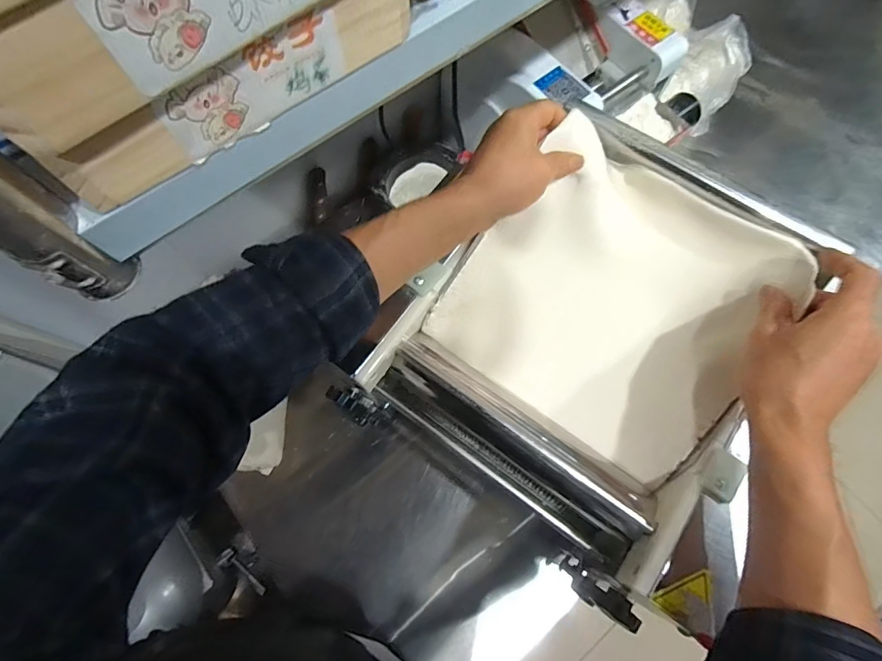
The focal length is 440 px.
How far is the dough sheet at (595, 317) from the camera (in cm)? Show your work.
Endpoints: (485, 232), (732, 400)
Real span ≈ 31.2 cm
Span in the image = √((732 - 485)² + (400 - 232)²) = 299 px
Depth = focal length · real span / span in the image = 440 · 31.2 / 299 = 45.9 cm
